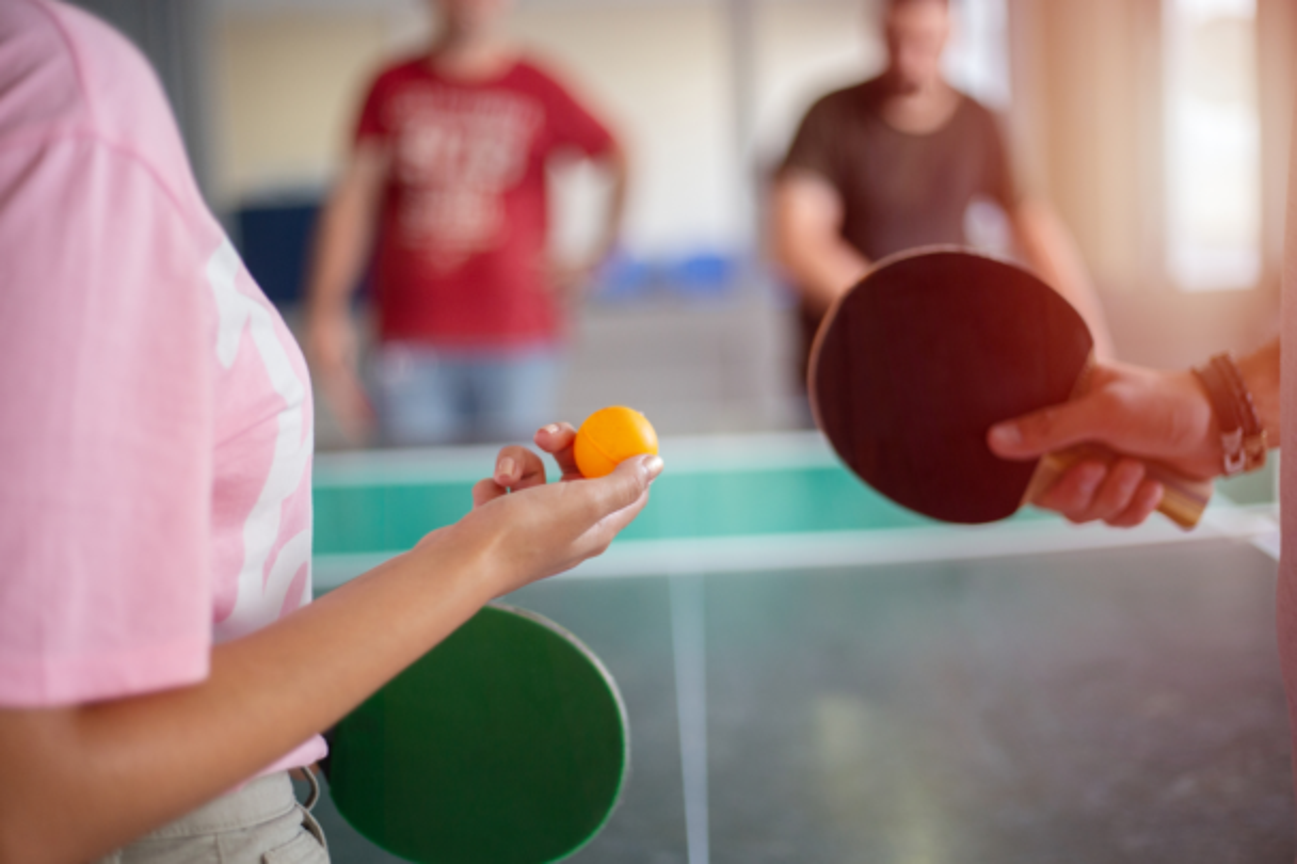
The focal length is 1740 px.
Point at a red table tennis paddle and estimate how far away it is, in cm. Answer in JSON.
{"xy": [958, 385], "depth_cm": 99.2}
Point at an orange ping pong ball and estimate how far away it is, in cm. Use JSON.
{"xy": [613, 440], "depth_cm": 84.1}
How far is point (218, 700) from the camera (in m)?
0.628
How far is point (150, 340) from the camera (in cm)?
61.5
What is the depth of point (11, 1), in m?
0.660
